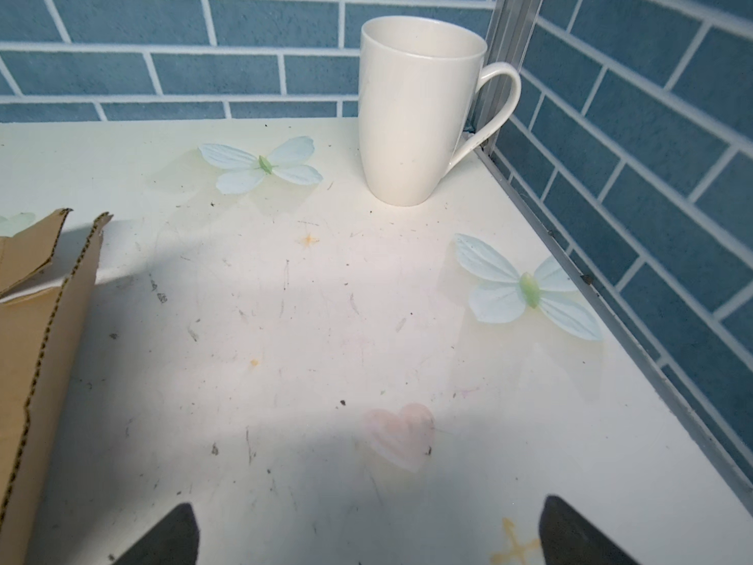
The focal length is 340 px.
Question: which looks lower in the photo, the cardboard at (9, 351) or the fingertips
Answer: the fingertips

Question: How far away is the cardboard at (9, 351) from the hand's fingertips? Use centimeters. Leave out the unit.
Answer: 21.0

